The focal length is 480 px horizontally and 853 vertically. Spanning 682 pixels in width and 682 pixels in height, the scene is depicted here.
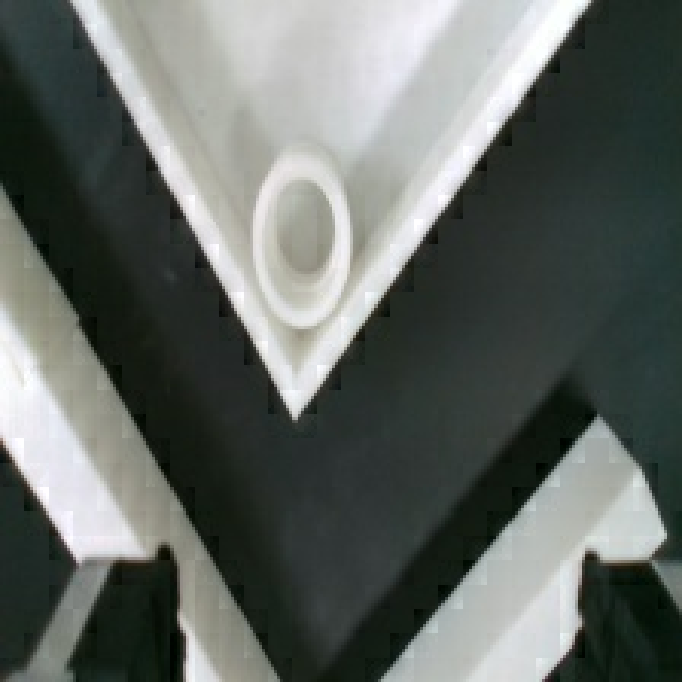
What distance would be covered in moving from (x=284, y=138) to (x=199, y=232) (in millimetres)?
40

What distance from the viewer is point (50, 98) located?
0.183 meters

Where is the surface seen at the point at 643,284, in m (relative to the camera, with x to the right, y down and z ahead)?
(0.125, -0.012, 0.202)

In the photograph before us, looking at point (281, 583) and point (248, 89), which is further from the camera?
point (281, 583)

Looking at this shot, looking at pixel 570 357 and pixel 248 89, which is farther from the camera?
pixel 570 357

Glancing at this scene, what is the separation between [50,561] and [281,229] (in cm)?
12.7

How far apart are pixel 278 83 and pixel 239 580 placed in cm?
12.3

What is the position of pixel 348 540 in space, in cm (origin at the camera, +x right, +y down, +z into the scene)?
(0.1, 5.2, 21.7)

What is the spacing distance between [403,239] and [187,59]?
0.090 meters

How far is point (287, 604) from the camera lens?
0.221 metres

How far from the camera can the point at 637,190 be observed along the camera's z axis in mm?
195

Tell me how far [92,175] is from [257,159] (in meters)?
0.064

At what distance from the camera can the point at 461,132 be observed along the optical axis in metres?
0.181

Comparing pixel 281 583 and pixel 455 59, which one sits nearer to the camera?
pixel 455 59

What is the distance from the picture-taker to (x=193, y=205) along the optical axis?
0.571ft

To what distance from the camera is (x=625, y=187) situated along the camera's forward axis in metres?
0.194

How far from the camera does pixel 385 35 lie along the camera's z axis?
0.185 m

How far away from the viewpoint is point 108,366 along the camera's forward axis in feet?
0.655

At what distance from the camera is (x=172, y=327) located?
198 mm

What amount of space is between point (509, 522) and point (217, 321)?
13.8 centimetres

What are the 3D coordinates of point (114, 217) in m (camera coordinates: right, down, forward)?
(-0.092, -0.026, 0.191)
